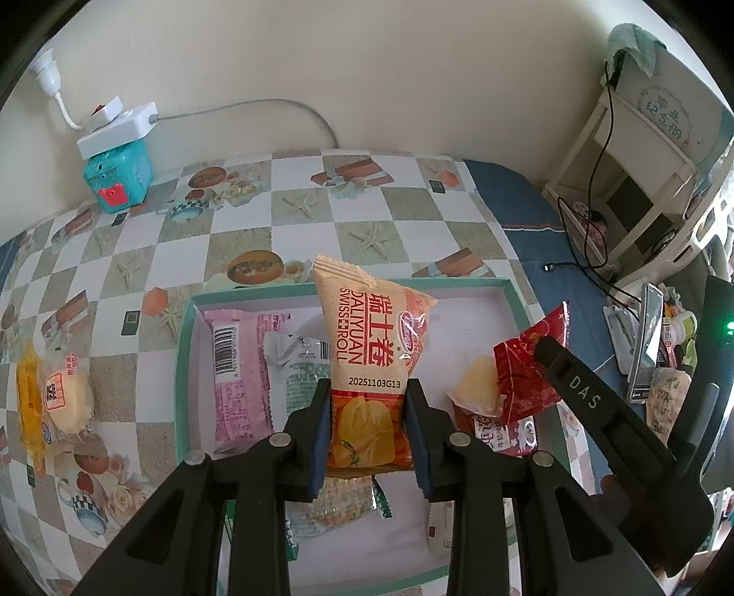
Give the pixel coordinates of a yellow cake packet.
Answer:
(54, 398)

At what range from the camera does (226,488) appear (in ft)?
0.200

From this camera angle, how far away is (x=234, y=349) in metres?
0.169

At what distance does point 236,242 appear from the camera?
0.842 ft

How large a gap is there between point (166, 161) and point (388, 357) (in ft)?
1.356

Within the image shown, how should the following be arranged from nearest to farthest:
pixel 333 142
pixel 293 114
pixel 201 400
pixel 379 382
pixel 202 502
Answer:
pixel 202 502 < pixel 379 382 < pixel 201 400 < pixel 293 114 < pixel 333 142

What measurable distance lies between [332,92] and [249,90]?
107 mm

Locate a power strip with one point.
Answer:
[121,130]

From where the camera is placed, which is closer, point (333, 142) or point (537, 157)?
point (333, 142)

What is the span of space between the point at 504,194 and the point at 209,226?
1.408 feet

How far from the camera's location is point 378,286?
0.127 m

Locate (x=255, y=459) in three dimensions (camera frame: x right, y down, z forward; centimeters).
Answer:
(-3.0, 3.9, 6.5)

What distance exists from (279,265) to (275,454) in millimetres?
210

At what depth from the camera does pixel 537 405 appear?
0.547 feet

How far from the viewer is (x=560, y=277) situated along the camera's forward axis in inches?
12.82

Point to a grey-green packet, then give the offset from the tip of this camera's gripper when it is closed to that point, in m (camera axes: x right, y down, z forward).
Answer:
[297, 366], offset (-0.040, -0.005, 0.029)

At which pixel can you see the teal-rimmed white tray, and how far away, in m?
(186, 366), 0.175 m

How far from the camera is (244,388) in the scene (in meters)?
0.160

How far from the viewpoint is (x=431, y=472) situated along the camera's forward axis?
0.067 metres

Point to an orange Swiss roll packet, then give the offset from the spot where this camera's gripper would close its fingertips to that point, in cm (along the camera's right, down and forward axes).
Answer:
[371, 361], offset (0.3, -1.7, -2.0)

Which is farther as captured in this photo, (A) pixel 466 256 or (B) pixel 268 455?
(A) pixel 466 256

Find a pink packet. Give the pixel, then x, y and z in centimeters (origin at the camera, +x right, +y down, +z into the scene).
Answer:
[239, 370], at (-8.0, 3.5, 16.4)

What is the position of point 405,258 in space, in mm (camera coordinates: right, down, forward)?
(41, -57, 280)
